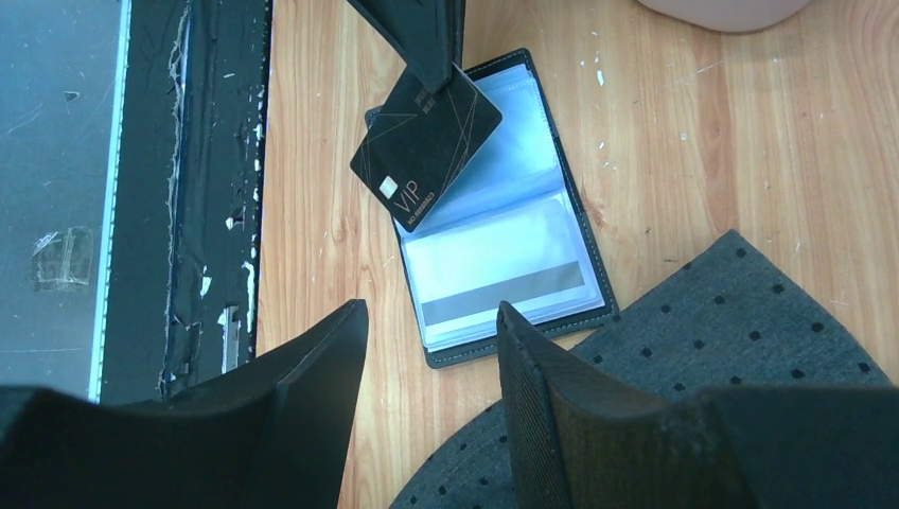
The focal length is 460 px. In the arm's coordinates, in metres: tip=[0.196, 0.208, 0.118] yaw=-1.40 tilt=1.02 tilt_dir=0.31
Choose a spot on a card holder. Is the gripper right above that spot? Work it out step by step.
Card holder: pixel (500, 246)
Where the gripper would land: (475, 313)
Gap right in the image: about 0.014 m
Gap up in the image: about 0.035 m
Image right, in the arm's axes = (cos(yaw), sin(yaw)) = (cos(-1.40), sin(-1.40)) = (0.170, -0.985)
Image up, in the arm's axes = (-sin(yaw), cos(yaw)) = (0.985, 0.170)
Move = gap right * image right + gap up * image up = 0.014 * (0.170, -0.985) + 0.035 * (0.985, 0.170) = (0.037, -0.008) m
Target = tip + move = (0.196, 0.208) + (0.037, -0.008) = (0.233, 0.200) m
Distance to move = sqrt(0.037^2 + (-0.008)^2) = 0.038 m
Lined up (within 0.02 m)? 0.038 >= 0.02, so no
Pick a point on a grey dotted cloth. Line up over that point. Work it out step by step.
Grey dotted cloth: pixel (728, 326)
Where the gripper would land: (475, 313)
Gap right in the image: about 0.118 m
Gap up in the image: about -0.006 m
Image right, in the arm's axes = (cos(yaw), sin(yaw)) = (cos(-1.40), sin(-1.40)) = (0.170, -0.985)
Image up, in the arm's axes = (-sin(yaw), cos(yaw)) = (0.985, 0.170)
Move = gap right * image right + gap up * image up = 0.118 * (0.170, -0.985) + (-0.006) * (0.985, 0.170) = (0.014, -0.117) m
Target = tip + move = (0.196, 0.208) + (0.014, -0.117) = (0.210, 0.091) m
Distance to move = sqrt(0.014^2 + (-0.117)^2) = 0.118 m
Lined up before the move (within 0.02 m)? 0.118 >= 0.02, so no
